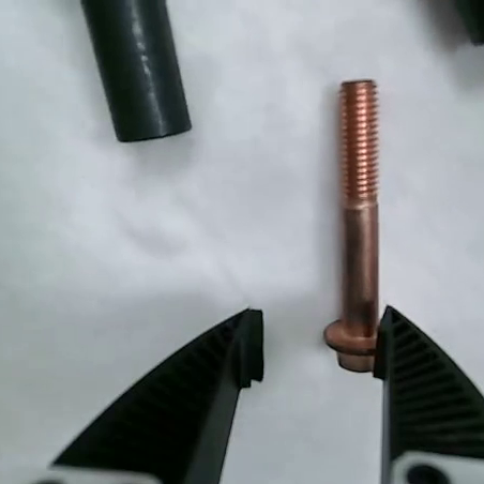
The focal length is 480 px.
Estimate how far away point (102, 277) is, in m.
0.145
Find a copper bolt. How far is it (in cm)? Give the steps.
Pixel: (359, 213)
Endpoints: (348, 370), (367, 80)
Size in the image = sqrt((367 - 348)**2 + (370 - 80)**2) = 291 px
True size ~ 8.1 cm
Depth = focal length * true size / size in the image = 480 * 8.1 / 291 = 13.4 cm
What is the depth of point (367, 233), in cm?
13.3
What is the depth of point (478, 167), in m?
0.132
